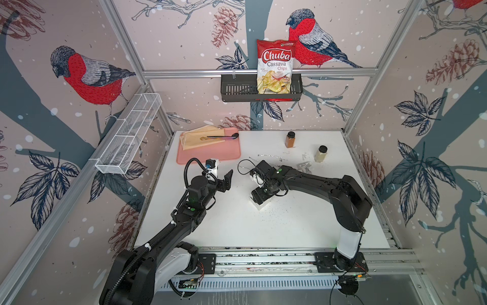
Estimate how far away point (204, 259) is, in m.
0.752
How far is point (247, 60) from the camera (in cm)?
92.7
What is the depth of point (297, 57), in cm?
91.4
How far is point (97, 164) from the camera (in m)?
0.637
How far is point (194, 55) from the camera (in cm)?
90.3
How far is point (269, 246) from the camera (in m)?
0.801
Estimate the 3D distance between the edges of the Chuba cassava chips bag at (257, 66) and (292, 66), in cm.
16.4
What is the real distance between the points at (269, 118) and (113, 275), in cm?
101.9
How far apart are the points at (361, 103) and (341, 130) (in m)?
0.235
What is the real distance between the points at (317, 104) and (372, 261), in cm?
82.5
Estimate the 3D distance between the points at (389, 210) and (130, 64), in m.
1.437
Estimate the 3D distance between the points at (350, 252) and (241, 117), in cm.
88.7
